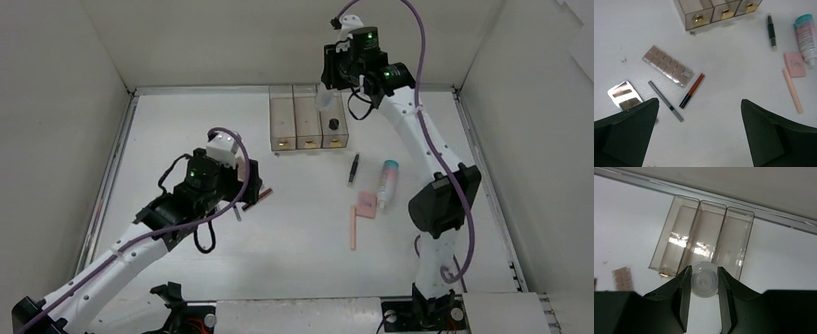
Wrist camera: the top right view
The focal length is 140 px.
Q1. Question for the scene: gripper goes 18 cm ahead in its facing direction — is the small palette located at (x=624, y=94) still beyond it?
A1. No.

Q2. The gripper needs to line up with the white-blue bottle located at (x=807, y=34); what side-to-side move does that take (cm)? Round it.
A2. Close to 30 cm right.

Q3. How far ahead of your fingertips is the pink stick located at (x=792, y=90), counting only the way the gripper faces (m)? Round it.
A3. Approximately 0.15 m.

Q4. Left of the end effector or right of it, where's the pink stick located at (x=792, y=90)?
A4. Right.

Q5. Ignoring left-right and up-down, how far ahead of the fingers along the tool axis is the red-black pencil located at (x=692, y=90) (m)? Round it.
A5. 0.13 m along the approach axis.

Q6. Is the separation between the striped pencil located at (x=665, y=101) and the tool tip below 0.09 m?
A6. No.

